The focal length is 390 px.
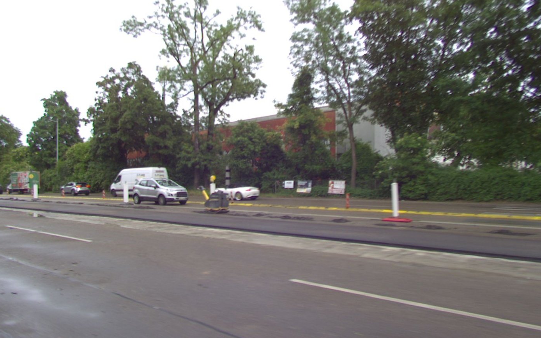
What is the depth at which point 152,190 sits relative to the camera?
22605 mm

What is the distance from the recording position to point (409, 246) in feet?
28.5

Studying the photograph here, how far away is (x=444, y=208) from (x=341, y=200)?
7151 millimetres

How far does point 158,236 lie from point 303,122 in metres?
18.2

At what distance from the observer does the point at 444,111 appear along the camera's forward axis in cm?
2582

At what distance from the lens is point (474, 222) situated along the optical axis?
12.5 metres

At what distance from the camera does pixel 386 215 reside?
51.4 feet

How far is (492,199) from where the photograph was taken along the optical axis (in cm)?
2074

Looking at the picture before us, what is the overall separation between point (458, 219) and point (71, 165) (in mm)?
45644

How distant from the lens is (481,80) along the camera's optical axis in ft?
64.1

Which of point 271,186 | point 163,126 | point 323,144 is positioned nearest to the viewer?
point 323,144

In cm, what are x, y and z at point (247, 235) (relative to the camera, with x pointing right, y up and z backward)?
(-66, -179, -1075)

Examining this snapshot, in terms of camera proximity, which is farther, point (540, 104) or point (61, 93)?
point (61, 93)

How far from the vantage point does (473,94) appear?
20.6m

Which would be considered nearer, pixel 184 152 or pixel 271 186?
pixel 271 186

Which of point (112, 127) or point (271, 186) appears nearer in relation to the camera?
point (271, 186)

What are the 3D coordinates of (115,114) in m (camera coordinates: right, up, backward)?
(-15.07, 5.15, -36.72)

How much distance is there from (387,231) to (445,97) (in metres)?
13.6

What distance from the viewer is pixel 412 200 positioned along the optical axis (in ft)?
75.8

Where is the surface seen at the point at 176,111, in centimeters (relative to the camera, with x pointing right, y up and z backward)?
(-896, 530, -3631)

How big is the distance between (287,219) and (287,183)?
15.2 metres

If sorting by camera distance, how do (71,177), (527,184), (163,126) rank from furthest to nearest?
(71,177) → (163,126) → (527,184)

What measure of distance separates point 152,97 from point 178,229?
72.8 feet
